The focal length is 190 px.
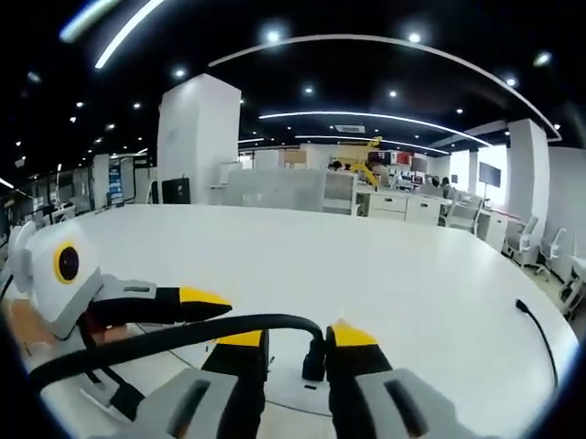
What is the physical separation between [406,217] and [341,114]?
396.3 cm

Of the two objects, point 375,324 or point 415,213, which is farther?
point 415,213

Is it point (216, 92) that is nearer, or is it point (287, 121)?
point (216, 92)

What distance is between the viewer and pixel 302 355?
14.2 centimetres

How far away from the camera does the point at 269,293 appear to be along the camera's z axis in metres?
0.234

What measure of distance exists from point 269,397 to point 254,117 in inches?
233.44

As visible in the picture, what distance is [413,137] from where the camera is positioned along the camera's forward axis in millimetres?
4708

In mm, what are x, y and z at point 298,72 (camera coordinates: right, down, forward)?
(62, -2918, 2626)

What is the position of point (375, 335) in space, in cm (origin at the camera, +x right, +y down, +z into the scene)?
(8.0, 10.2, 16.1)

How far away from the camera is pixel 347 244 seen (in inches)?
15.92

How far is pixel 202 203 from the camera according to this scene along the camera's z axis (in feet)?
8.512

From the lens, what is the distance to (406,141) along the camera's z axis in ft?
15.882

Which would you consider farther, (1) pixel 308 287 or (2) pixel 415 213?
(2) pixel 415 213

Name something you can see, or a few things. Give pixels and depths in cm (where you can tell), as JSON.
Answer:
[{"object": "white socket strip", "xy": [295, 401]}, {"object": "black USB plug", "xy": [314, 358], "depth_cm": 10.8}, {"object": "white desk", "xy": [385, 265], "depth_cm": 30.8}]

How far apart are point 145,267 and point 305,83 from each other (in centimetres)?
416.5

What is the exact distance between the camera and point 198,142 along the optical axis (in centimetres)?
225.1

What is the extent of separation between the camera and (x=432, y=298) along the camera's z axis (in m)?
0.206

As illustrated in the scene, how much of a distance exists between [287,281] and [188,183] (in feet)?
8.641
